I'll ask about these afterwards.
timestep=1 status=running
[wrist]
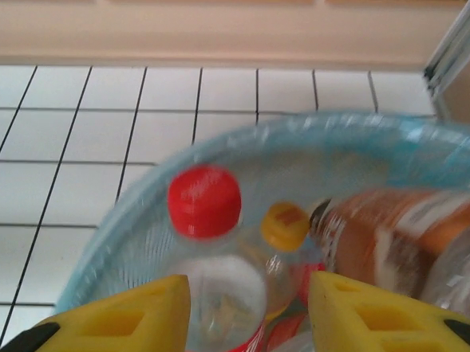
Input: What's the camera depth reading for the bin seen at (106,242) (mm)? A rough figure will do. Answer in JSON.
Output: {"result_mm": 138}
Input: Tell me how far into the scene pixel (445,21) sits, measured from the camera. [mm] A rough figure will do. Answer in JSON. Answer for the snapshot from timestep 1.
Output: {"result_mm": 508}
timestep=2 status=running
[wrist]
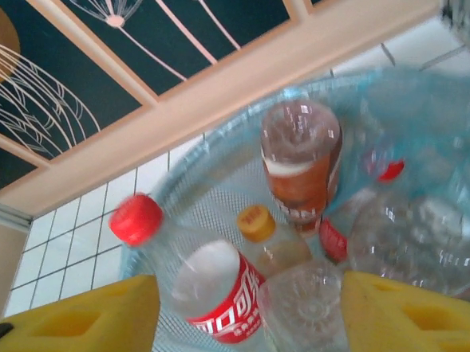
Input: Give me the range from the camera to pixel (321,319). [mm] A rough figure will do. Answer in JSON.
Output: {"result_mm": 173}
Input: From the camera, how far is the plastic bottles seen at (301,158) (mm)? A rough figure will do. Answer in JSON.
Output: {"result_mm": 198}
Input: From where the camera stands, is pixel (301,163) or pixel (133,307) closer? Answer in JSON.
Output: {"result": "pixel (133,307)"}
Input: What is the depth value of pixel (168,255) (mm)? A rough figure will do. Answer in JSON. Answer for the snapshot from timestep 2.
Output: {"result_mm": 237}
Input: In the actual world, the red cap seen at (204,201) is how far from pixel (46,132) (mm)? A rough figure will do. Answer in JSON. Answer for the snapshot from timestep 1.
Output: {"result_mm": 480}
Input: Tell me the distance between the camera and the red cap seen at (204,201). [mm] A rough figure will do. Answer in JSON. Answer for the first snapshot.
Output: {"result_mm": 130}
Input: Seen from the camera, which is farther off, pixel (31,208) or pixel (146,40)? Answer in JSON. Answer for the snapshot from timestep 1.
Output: {"result": "pixel (146,40)"}
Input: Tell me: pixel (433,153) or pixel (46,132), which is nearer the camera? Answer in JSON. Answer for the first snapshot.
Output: {"result": "pixel (433,153)"}
